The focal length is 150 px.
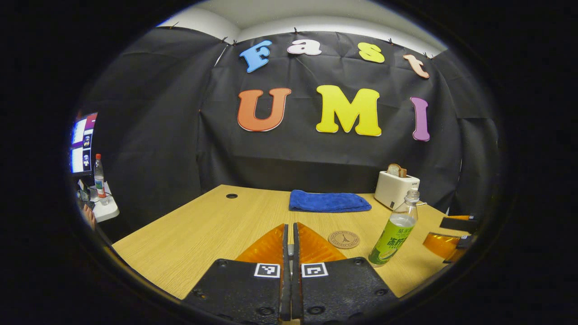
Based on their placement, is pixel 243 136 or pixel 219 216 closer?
pixel 219 216

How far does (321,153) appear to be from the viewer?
658 mm

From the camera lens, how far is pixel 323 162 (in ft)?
2.151

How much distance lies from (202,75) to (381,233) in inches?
51.39

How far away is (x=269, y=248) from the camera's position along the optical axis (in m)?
0.094

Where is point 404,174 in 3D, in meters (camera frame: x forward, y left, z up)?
(0.450, -0.475, -0.040)

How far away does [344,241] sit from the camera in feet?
1.007

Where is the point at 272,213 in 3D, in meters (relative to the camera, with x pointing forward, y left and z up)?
(0.477, 0.056, -0.186)

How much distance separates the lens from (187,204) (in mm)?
448

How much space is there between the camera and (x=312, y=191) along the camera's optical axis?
2.265 ft

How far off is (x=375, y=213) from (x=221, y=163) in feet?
2.671

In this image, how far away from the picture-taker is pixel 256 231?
35.4 centimetres

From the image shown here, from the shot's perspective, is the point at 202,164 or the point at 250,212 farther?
the point at 202,164

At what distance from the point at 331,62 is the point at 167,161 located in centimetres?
112.4

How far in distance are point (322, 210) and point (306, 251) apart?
1.420ft

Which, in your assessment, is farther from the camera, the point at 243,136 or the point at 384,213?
the point at 243,136

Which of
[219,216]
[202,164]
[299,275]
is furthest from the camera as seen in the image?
[202,164]

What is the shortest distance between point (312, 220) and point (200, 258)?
35.4 cm

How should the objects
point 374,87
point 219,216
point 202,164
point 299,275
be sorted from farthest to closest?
1. point 202,164
2. point 374,87
3. point 219,216
4. point 299,275

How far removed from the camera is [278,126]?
698 millimetres

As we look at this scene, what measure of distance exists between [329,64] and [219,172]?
3.183 feet

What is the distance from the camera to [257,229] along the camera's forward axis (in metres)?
0.364

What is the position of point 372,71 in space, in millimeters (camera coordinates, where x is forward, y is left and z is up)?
(559, -490, 630)
